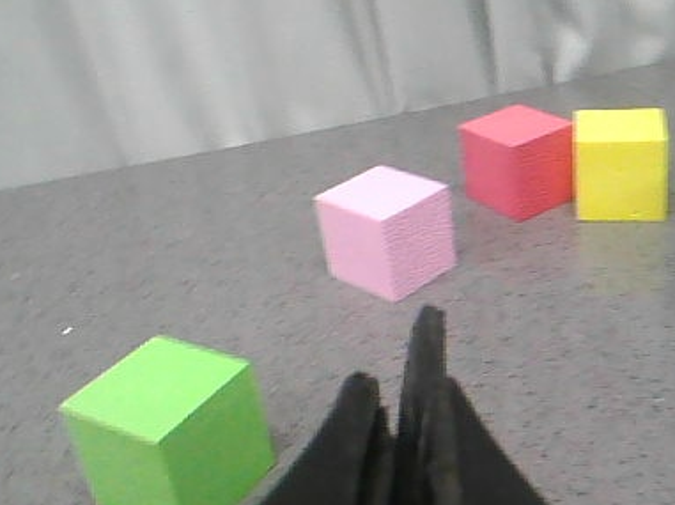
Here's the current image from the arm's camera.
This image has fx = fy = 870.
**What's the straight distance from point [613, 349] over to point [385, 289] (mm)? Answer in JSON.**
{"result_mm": 148}

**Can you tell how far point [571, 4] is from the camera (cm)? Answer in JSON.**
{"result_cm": 84.5}

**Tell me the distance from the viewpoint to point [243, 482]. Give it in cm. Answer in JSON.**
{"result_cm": 41.7}

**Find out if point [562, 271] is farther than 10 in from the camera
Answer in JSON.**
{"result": true}

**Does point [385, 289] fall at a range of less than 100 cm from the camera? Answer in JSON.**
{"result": true}

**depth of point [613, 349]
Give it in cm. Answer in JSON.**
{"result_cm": 47.3}

